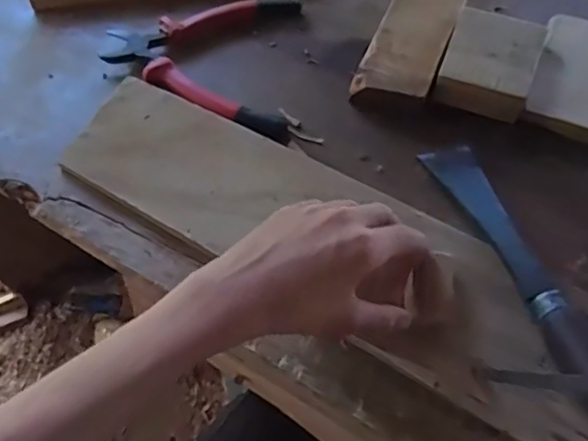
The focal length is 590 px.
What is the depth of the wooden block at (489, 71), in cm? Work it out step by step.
Endpoints: (504, 14), (473, 113)
Real size: about 8.3 cm
Size in the image = sqrt((504 - 473)^2 + (113 - 14)^2) = 104 px
Depth = focal length * real size / size in the image = 590 * 8.3 / 104 = 47.1 cm
